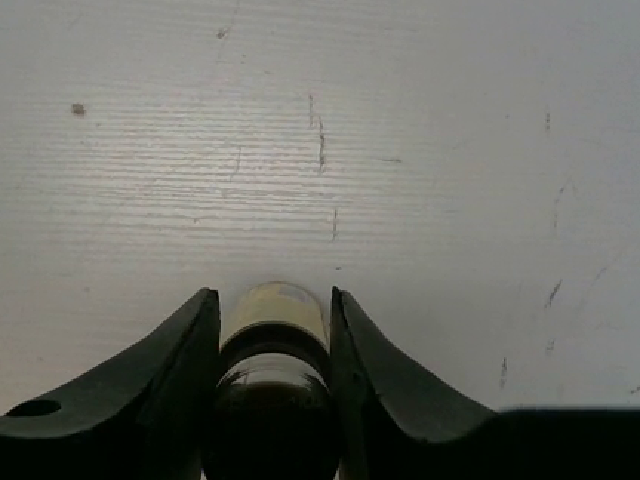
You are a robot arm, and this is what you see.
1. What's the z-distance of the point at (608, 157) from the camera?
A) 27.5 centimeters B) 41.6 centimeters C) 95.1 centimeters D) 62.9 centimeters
A)
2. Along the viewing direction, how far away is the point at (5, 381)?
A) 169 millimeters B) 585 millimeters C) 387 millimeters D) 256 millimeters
D)
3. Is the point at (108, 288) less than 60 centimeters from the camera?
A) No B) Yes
B)
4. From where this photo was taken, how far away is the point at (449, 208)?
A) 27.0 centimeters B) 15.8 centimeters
A)
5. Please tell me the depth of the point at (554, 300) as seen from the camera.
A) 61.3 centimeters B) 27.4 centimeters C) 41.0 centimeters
B)
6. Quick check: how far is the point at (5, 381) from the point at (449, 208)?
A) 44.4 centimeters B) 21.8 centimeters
B)
